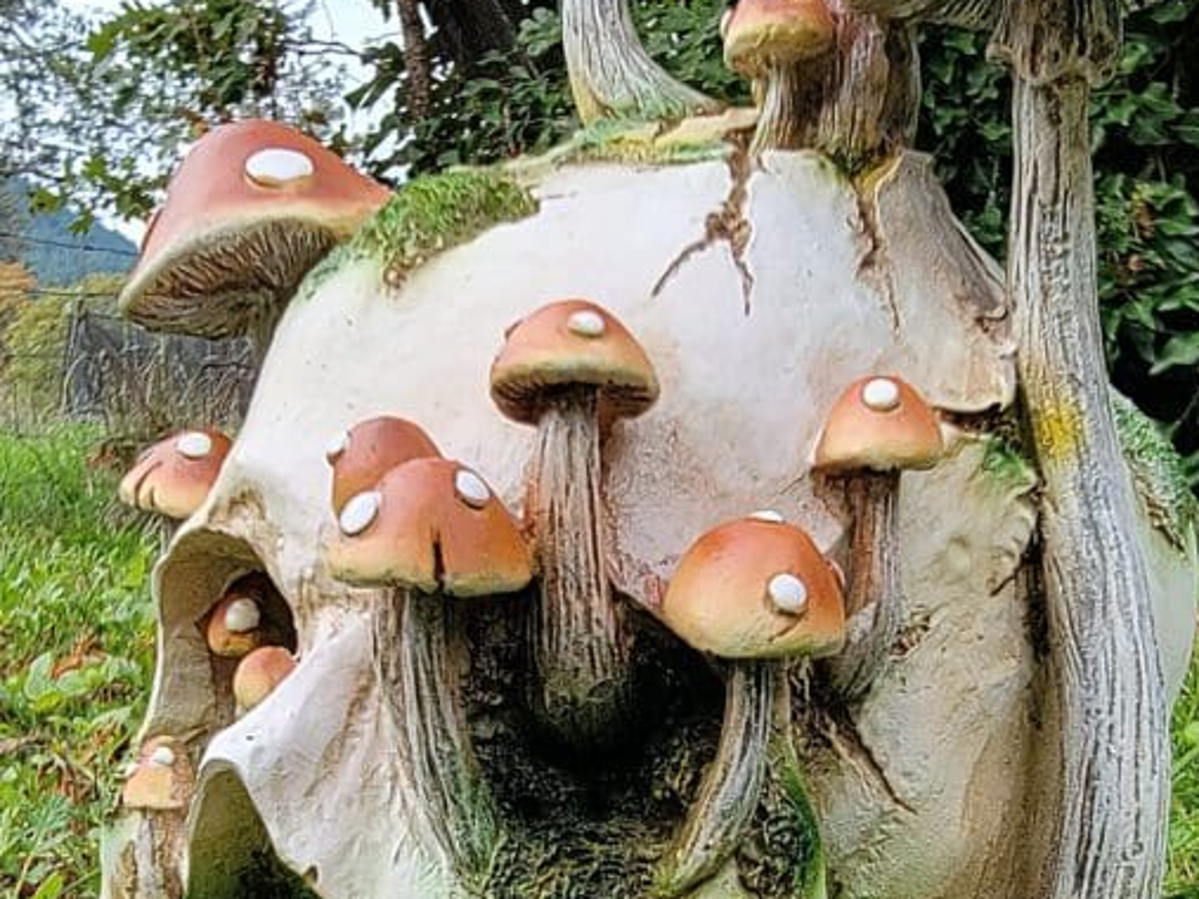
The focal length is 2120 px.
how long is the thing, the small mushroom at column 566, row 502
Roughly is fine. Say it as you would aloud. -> eight centimetres
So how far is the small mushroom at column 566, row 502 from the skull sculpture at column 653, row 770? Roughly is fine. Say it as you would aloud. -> six centimetres
